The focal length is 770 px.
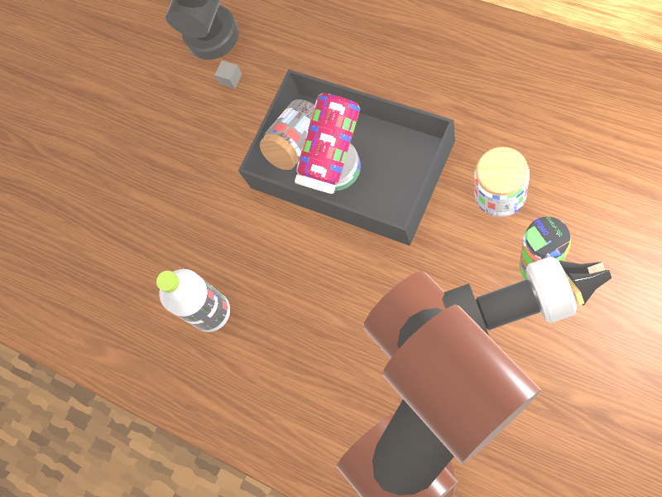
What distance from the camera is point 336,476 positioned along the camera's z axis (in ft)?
3.824

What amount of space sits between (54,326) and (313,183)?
0.522 meters

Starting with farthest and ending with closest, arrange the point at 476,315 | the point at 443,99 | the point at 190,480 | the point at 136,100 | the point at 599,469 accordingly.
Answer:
the point at 190,480 > the point at 136,100 > the point at 443,99 > the point at 599,469 > the point at 476,315

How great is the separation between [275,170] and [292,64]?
21.2 cm

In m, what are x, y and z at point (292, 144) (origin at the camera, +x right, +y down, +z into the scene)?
(-0.063, -0.170, 1.257)

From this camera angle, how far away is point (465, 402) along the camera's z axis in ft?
2.299

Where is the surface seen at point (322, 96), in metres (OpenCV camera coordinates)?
(-0.014, -0.239, 1.213)

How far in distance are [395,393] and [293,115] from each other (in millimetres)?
479

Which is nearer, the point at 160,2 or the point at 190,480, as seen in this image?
the point at 160,2

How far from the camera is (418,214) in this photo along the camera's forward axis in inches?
48.53

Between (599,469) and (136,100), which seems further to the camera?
(136,100)

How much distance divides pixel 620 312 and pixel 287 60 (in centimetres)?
72.4

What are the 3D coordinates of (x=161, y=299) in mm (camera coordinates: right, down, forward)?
(-254, 76, 1154)

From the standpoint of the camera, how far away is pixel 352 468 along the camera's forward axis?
37.43 inches

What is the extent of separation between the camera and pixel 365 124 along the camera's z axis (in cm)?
133.7

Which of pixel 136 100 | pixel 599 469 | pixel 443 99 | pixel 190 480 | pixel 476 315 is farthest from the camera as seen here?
pixel 190 480

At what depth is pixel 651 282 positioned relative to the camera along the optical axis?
45.99 inches

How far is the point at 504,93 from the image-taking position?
131.1 centimetres

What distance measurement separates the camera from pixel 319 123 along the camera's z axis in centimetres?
121.1

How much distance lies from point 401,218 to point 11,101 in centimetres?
80.9

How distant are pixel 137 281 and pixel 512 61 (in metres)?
0.749

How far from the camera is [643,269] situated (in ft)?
3.860

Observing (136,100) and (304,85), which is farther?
(136,100)
